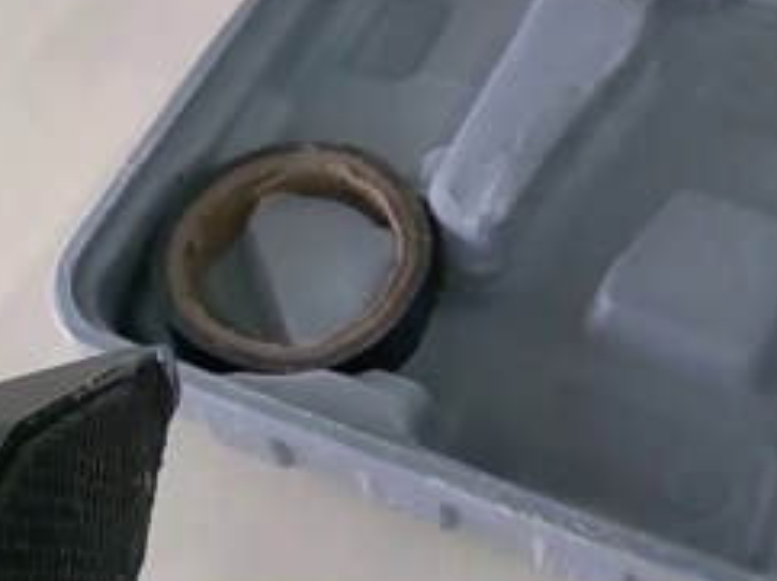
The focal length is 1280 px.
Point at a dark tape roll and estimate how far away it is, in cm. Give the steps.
Location: (210, 219)
Edges: (155, 258), (438, 258)
Size in pixels = 438 - 155 = 283 px
True size ≈ 4.2 cm
Depth = focal length * true size / size in pixels = 1280 * 4.2 / 283 = 19.0 cm
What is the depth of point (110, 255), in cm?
18.7
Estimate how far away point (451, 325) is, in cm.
19.1
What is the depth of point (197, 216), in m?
0.193
